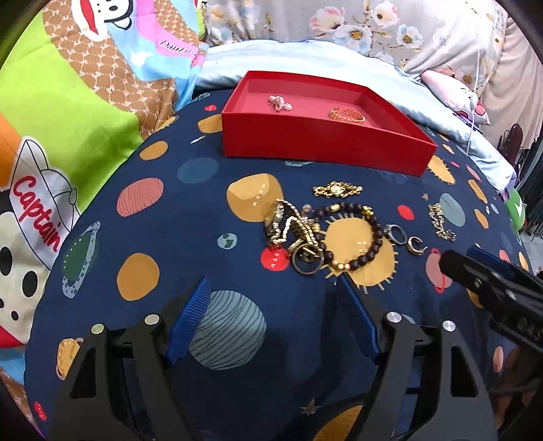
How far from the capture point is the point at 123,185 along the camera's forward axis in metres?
0.17

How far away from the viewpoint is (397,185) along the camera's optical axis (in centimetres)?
19.7

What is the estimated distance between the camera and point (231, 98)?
195mm

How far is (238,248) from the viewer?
0.454 ft

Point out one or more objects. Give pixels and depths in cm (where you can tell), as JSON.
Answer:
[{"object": "red tray", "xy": [304, 142], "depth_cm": 19.0}, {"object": "clover charm", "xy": [441, 222], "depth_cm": 17.2}, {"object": "colourful monkey-print quilt", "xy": [67, 119]}, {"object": "pale brooch", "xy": [279, 102], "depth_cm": 29.4}, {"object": "dark bead bracelet", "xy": [352, 237]}, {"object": "gold bangle", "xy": [347, 115]}]

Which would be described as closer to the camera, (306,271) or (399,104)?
(306,271)

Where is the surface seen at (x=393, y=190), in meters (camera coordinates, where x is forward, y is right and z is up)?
(0.193, 0.129, 0.032)

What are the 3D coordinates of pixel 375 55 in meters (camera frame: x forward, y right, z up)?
(0.794, 0.590, 0.935)

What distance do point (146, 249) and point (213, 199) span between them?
0.07 m

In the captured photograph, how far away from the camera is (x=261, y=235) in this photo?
0.15 m

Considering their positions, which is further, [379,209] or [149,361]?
[379,209]

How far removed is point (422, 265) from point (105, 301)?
9.57 inches

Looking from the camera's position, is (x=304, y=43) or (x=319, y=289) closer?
(x=319, y=289)

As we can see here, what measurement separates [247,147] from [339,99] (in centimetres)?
28.5

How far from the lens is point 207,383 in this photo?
0.08 meters

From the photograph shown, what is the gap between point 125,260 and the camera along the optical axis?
0.397ft

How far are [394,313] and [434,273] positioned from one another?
0.355 feet

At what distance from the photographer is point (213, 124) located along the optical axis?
251mm
